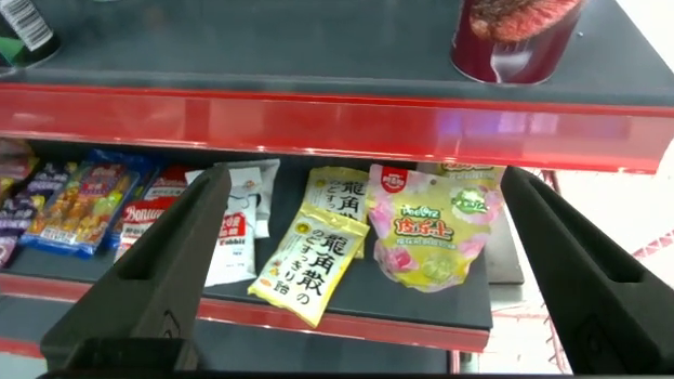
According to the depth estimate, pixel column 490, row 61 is 0.205 metres from the camera.
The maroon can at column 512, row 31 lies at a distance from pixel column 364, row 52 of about 0.097 metres.
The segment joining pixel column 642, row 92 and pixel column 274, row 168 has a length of 0.600 metres.
